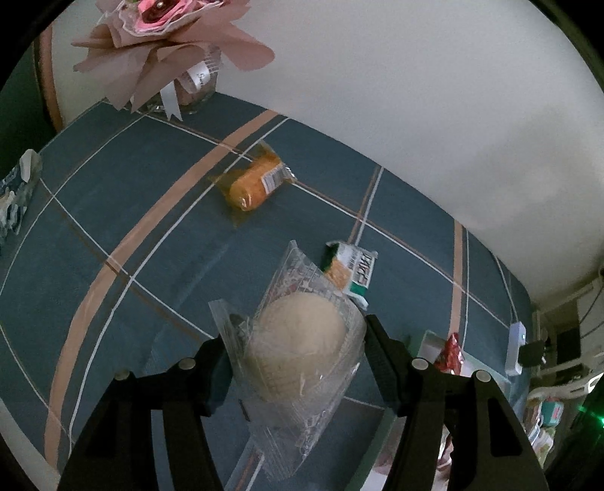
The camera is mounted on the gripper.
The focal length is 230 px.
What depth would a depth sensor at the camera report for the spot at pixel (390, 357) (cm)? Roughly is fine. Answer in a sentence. The spot at pixel (390, 357) sits about 8 cm away.
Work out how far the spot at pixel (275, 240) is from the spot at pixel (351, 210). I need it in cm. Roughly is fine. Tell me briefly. About 12 cm, straight-line.
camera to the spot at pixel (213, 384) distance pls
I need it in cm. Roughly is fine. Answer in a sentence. The camera is 7 cm from the spot at pixel (213, 384).
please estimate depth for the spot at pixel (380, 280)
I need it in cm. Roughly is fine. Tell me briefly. About 29 cm.
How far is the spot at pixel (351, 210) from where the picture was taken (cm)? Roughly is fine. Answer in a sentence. That's 32 cm.
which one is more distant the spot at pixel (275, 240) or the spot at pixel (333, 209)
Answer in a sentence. The spot at pixel (333, 209) is further away.
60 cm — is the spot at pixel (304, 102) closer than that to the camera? yep
